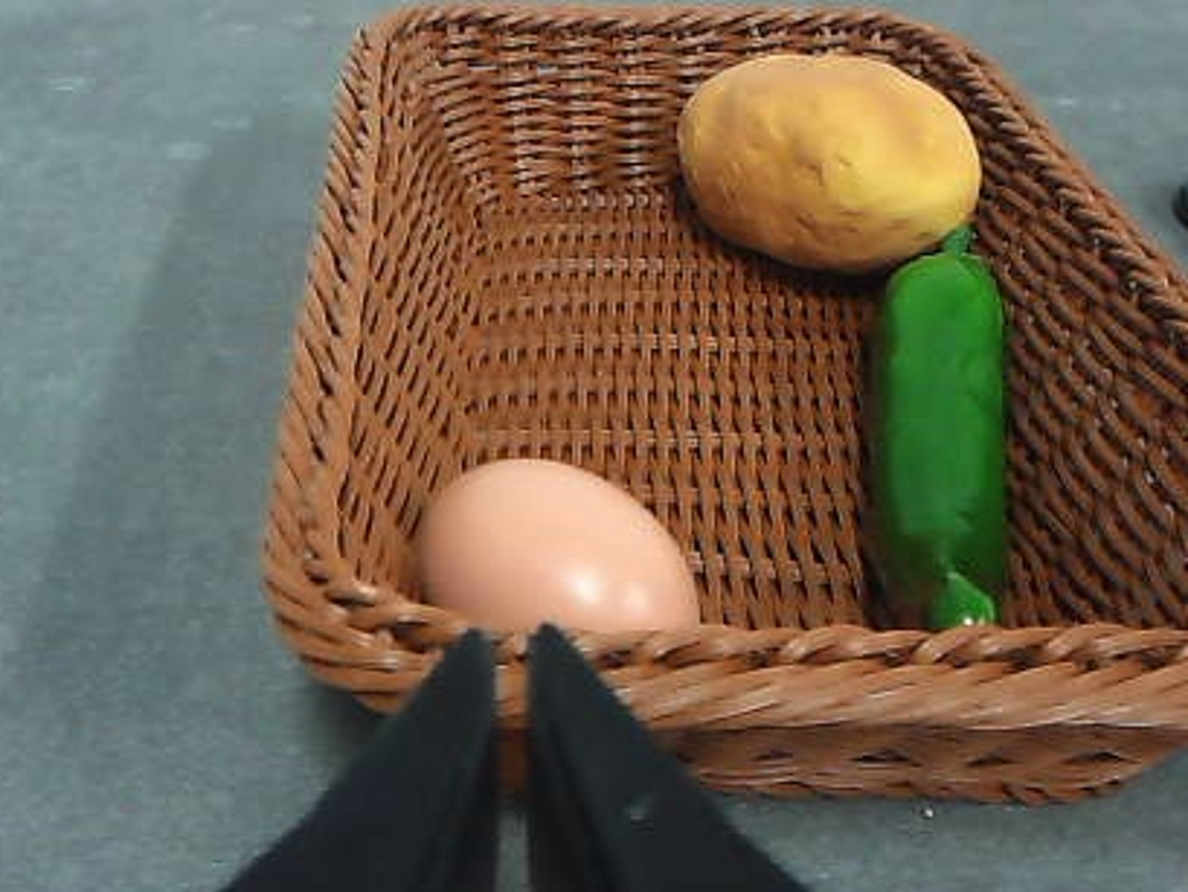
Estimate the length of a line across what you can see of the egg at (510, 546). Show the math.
Real size ≈ 4.8 cm
Edges: (416, 548), (675, 543)
Size in the image = √((675 − 416)² + (548 − 543)²) = 259 px
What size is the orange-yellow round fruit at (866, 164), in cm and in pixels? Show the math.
Real size ≈ 8.2 cm
Edges: (684, 164), (977, 164)
Size in the image = 977 − 684 = 293 px
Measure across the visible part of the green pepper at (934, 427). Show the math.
Real size ≈ 2.8 cm
Edges: (872, 428), (1003, 426)
Size in the image = √((1003 − 872)² + (428 − 426)²) = 131 px
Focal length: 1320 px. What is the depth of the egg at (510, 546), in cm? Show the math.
Distance = focal length × real size / size in the image = 1320 × 4.8 / 259 = 24.5 cm
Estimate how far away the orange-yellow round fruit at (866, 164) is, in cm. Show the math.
Distance = focal length × real size / size in the image = 1320 × 8.2 / 293 = 36.9 cm
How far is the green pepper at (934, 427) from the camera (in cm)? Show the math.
Distance = focal length × real size / size in the image = 1320 × 2.8 / 131 = 28.2 cm
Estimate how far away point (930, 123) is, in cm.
35.4
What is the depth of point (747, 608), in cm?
27.9
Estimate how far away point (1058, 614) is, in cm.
28.2
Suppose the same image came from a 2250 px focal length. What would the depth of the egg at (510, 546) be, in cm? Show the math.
Distance = focal length × real size / size in the image = 2250 × 4.8 / 259 = 41.7 cm
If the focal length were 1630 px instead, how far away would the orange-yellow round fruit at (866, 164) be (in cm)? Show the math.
Distance = focal length × real size / size in the image = 1630 × 8.2 / 293 = 45.6 cm
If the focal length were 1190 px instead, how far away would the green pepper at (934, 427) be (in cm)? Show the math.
Distance = focal length × real size / size in the image = 1190 × 2.8 / 131 = 25.4 cm
